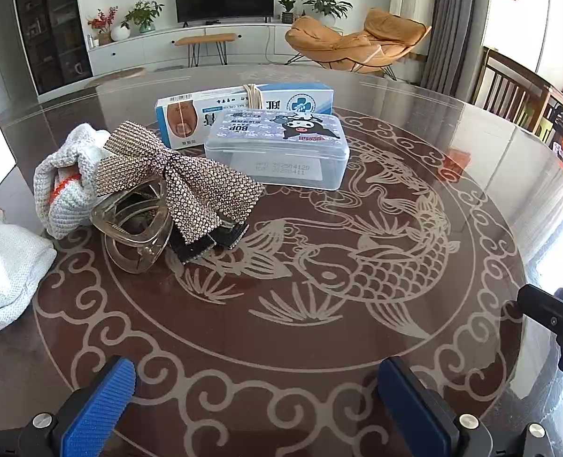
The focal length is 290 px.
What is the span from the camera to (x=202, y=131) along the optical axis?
0.219 meters

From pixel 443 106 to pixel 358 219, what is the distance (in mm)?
382

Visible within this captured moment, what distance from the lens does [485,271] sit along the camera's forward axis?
158 mm

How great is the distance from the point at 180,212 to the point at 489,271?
19.1cm

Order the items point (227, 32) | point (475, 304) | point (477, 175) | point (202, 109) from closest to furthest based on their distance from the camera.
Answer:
point (475, 304) → point (202, 109) → point (477, 175) → point (227, 32)

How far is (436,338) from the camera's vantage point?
124 millimetres

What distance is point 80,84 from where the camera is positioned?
2193 millimetres

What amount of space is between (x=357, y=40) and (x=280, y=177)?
1598mm

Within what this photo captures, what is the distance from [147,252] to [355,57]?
5.532 ft

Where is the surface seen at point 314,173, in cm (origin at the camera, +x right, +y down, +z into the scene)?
(2.2, -3.6, 18.5)

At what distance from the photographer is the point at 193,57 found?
2.245 metres

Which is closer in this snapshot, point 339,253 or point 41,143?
point 339,253

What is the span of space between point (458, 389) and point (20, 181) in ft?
1.258

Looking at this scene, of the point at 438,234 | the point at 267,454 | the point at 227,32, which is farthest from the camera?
the point at 227,32

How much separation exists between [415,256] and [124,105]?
366 millimetres

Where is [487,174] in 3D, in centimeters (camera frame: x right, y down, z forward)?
(22.6, -7.0, 25.7)

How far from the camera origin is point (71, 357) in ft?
0.329

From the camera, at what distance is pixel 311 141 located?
175 mm

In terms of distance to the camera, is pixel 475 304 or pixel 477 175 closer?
pixel 475 304

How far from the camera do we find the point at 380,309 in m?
0.134

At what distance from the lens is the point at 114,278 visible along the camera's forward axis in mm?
134

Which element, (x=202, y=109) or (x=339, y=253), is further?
(x=202, y=109)

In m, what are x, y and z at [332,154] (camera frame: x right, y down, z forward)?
(0.032, -0.047, 0.174)
